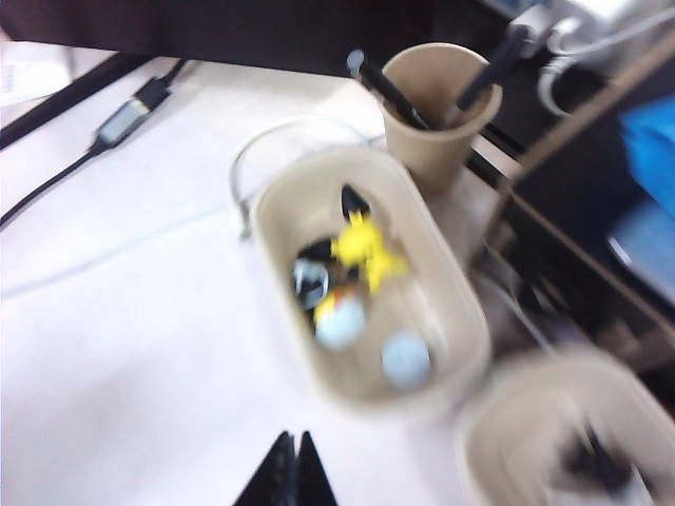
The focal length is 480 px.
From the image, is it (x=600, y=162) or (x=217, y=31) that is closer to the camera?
(x=600, y=162)

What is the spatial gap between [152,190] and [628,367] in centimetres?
36.0

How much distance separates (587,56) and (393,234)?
0.192 metres

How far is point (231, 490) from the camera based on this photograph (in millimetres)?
301

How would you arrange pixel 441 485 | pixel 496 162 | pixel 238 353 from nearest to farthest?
1. pixel 441 485
2. pixel 238 353
3. pixel 496 162

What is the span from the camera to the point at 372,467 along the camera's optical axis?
300mm

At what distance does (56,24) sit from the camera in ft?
1.294

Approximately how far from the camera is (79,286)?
1.206 ft

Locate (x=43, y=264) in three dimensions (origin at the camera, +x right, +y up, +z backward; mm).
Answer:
(-235, -10, -378)

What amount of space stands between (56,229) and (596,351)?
1.314ft

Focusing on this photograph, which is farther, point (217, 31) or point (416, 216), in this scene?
point (217, 31)

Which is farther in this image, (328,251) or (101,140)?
(101,140)

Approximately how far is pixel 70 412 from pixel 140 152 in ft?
0.703

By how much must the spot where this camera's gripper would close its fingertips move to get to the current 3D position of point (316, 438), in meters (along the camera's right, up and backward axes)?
(-0.008, -0.083, -0.214)

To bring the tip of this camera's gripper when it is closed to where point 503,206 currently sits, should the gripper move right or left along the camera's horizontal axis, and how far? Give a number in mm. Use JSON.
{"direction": "right", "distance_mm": 95}

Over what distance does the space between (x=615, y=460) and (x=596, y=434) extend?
17 mm

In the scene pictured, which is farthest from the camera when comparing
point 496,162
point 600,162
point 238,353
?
point 496,162

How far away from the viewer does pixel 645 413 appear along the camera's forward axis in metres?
0.258

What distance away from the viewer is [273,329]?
342 mm

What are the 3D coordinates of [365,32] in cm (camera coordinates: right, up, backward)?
(1.5, 14.9, -32.8)

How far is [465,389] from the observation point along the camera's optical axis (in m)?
0.296

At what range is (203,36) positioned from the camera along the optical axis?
1.220 feet

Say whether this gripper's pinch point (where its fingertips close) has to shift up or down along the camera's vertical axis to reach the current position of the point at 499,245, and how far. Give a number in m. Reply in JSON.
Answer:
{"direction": "up", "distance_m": 0.041}

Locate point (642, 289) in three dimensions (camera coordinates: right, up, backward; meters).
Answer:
(0.136, -0.017, -0.219)

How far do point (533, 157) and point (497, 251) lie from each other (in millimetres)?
67

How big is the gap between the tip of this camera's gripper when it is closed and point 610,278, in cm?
18.8

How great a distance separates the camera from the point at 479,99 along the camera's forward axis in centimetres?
30.1
